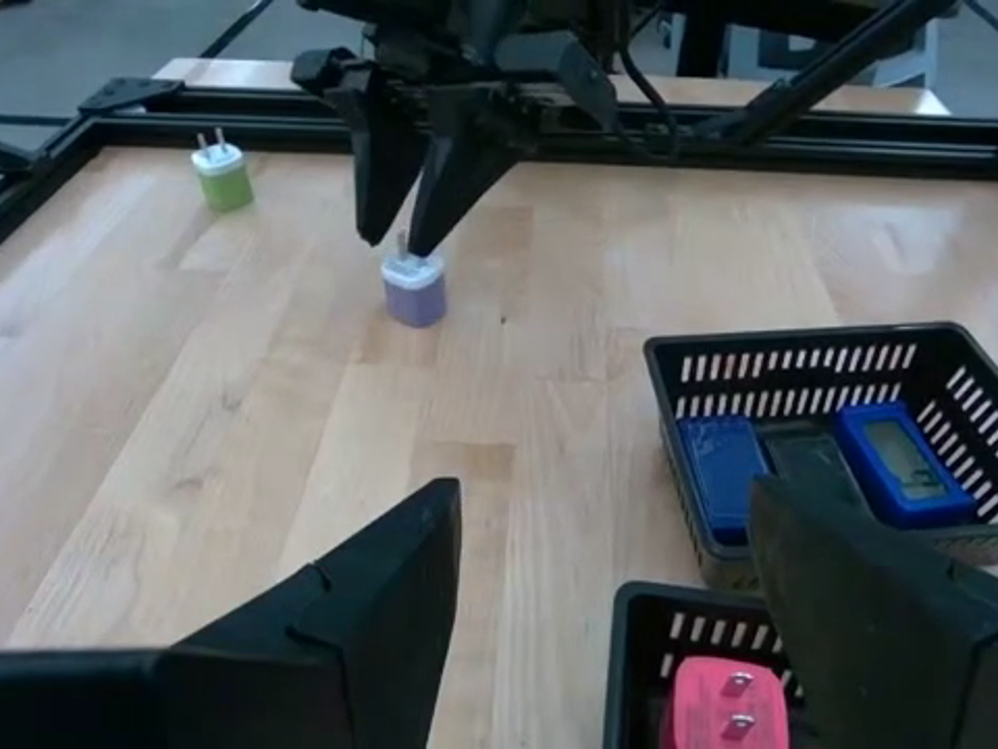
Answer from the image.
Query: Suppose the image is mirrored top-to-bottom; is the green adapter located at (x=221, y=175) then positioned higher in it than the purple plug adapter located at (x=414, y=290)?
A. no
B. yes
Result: A
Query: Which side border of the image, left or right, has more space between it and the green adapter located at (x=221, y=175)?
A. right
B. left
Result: A
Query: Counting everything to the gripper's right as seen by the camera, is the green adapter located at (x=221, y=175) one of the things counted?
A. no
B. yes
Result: A
